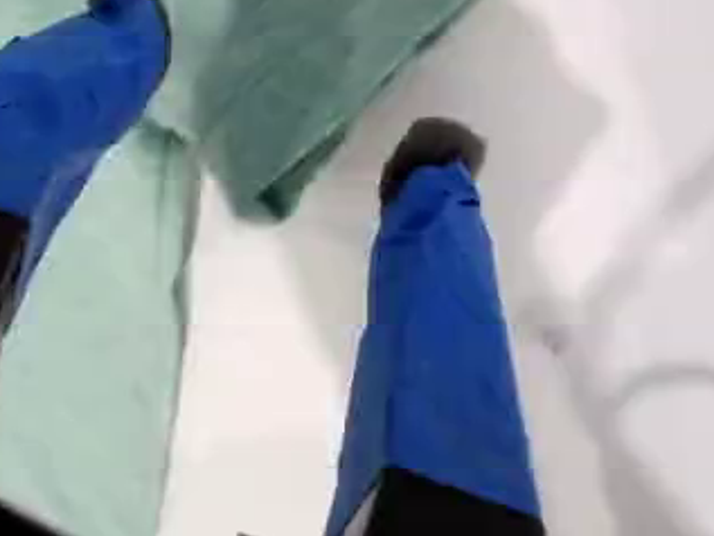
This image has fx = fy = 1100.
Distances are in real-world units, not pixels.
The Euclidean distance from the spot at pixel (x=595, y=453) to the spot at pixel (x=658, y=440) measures 1.5 cm.
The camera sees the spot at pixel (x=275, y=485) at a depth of 29.2 cm.
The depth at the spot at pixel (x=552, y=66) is 22.9 cm.
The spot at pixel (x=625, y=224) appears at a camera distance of 23.6 cm.
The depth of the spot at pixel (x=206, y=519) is 30.5 cm.
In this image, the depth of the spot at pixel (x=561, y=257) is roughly 24.4 cm.
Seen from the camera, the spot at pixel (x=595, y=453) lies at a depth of 25.7 cm.
